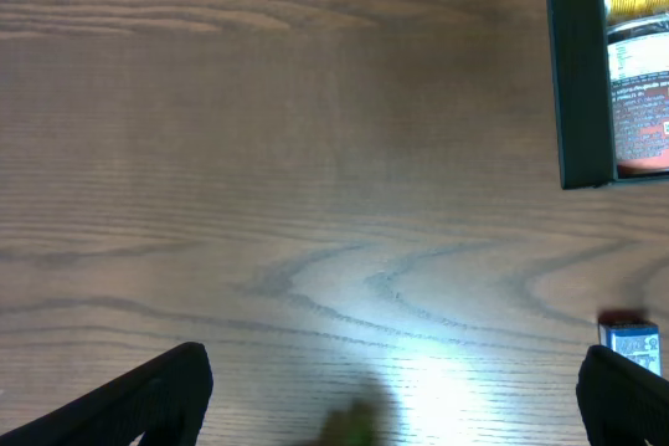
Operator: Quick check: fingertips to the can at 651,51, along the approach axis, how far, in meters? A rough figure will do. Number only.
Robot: 0.21
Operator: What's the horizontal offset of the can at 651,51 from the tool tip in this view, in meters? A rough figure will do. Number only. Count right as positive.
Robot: +0.17
